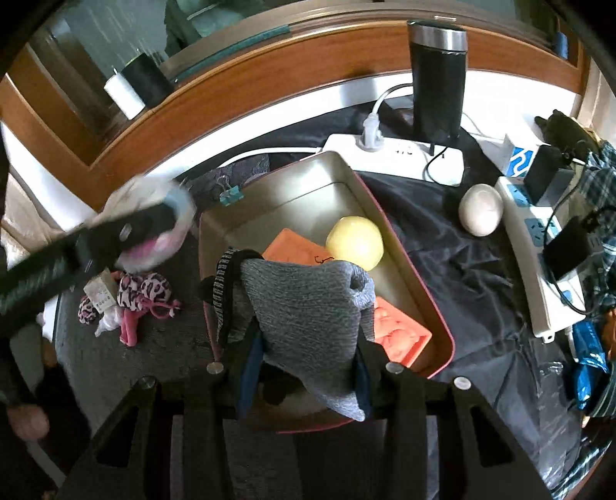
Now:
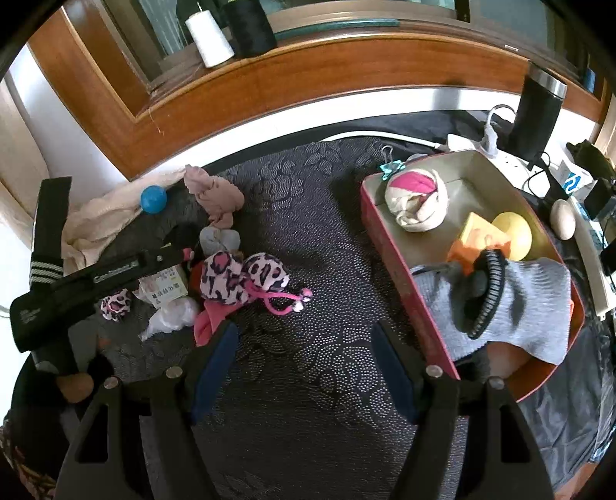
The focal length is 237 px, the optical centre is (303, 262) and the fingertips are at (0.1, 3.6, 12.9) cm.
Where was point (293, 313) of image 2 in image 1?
[170, 318]
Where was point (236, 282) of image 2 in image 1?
[134, 295]
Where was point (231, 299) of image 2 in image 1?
[133, 307]
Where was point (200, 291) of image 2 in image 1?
[117, 301]
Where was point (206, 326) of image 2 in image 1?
[126, 326]
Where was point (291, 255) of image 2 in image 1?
[177, 273]
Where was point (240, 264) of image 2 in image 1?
[137, 282]
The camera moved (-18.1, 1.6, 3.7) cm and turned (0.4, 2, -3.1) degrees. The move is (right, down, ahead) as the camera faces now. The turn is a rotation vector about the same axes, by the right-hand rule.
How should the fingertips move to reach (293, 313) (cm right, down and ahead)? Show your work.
In image 1: (170, 318)
Lens distortion: too large to triangulate
Estimated depth ≈ 23.8 cm
Right of the camera = (x − centre x) × depth ÷ focal length = (293 − 303) × 23.8 ÷ 237 = -1.0 cm
Down from the camera = (y − centre y) × depth ÷ focal length = (313 − 262) × 23.8 ÷ 237 = 5.1 cm
Offset = (right, down, depth) − fingertips = (-1.0, 5.1, 23.8) − (0.1, 3.6, 12.9) = (-1.1, 1.5, 10.9) cm
Between the fingers? no
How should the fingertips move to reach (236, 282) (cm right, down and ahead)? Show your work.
In image 1: (134, 295)
Lens distortion: too large to triangulate
Estimated depth ≈ 21.9 cm
Right of the camera = (x − centre x) × depth ÷ focal length = (236 − 303) × 21.9 ÷ 237 = -6.2 cm
Down from the camera = (y − centre y) × depth ÷ focal length = (282 − 262) × 21.9 ÷ 237 = 1.8 cm
Offset = (right, down, depth) − fingertips = (-6.2, 1.8, 21.9) − (0.1, 3.6, 12.9) = (-6.3, -1.8, 9.0) cm
Between the fingers? no
